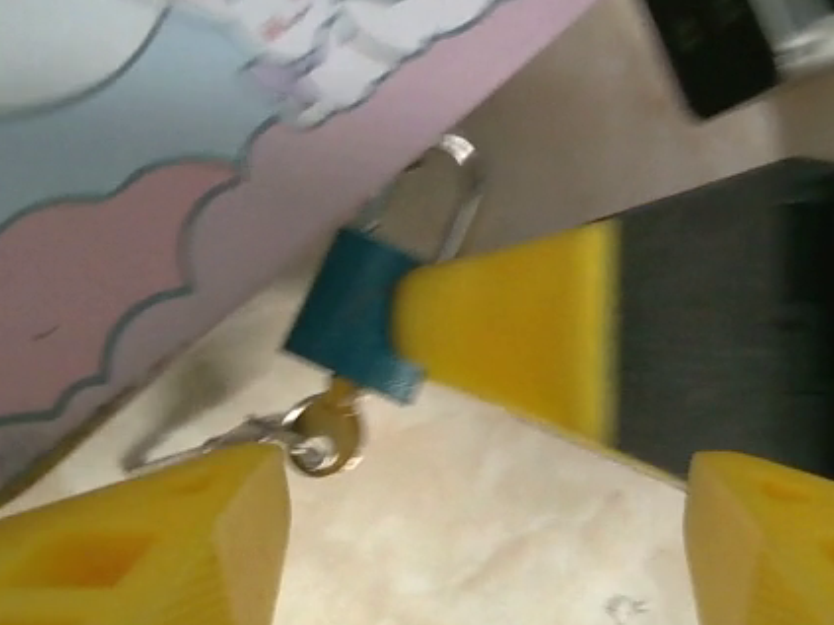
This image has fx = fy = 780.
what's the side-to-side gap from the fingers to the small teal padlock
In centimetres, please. left by 2.5
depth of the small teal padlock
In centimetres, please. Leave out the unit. 13.1
